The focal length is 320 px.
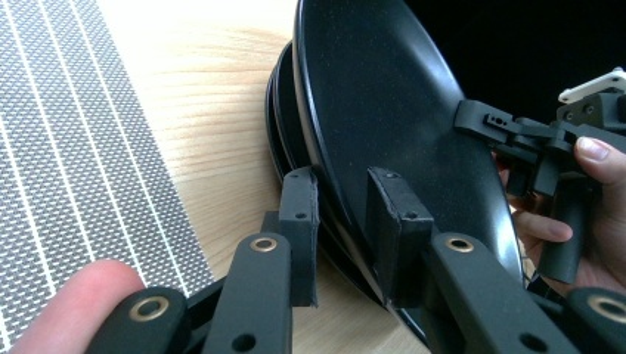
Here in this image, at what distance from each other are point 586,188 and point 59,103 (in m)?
0.33

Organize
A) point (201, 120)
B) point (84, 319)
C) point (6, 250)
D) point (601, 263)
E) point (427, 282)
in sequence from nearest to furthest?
point (84, 319) → point (427, 282) → point (6, 250) → point (201, 120) → point (601, 263)

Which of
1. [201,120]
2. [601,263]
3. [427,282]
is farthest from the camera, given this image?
[601,263]

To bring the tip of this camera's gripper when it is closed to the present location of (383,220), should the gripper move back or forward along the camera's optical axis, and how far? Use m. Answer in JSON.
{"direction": "back", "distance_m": 0.028}

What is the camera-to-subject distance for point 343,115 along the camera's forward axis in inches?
6.92

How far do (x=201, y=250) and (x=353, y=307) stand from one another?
0.09 metres

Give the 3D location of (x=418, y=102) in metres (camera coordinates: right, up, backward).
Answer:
(0.076, 0.054, -0.230)

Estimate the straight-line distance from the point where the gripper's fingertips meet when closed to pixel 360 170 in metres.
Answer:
0.06

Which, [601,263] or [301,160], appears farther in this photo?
[601,263]

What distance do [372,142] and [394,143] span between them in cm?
2.2

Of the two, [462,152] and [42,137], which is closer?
[42,137]

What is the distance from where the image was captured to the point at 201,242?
14.1 centimetres

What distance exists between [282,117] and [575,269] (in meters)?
0.24

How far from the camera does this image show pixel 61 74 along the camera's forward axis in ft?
0.45

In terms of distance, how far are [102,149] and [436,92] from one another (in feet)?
0.72

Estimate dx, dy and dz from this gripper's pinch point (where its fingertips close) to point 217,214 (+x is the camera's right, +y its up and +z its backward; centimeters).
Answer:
(-5.5, -1.0, -3.9)

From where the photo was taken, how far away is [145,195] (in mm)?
135

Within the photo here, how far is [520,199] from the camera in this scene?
280mm

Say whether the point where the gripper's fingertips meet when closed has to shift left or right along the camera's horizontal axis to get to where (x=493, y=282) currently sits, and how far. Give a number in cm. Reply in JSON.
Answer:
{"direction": "right", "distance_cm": 2.3}

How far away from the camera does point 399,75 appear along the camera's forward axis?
8.90 inches

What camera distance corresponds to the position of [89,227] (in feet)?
0.39

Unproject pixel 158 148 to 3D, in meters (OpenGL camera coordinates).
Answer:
(-0.072, 0.014, -0.149)

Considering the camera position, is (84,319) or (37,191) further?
(37,191)

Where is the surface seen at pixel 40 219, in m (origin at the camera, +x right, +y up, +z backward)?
(-0.094, -0.014, -0.110)

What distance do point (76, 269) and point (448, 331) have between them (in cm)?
11.7

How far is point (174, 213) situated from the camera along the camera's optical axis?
0.14m

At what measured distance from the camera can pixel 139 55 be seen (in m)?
0.17
